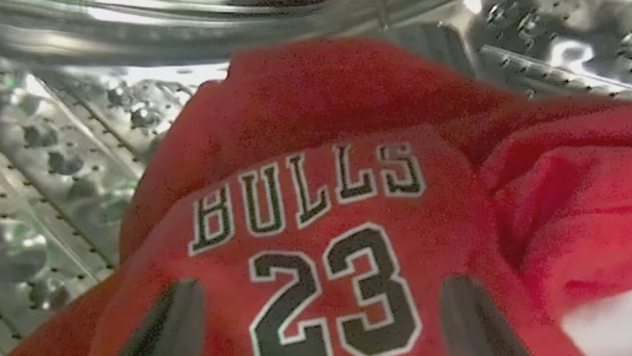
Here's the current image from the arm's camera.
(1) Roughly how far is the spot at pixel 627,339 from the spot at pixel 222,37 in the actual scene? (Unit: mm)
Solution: 265 millimeters
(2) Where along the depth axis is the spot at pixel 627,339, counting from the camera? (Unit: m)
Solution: 0.130 meters
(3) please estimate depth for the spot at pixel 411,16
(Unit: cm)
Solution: 34.4 centimeters
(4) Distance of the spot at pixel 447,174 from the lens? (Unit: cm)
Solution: 15.1 centimeters
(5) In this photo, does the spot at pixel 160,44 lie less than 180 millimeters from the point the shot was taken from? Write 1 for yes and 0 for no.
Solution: 0
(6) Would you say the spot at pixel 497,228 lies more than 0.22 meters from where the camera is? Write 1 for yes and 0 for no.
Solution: 0
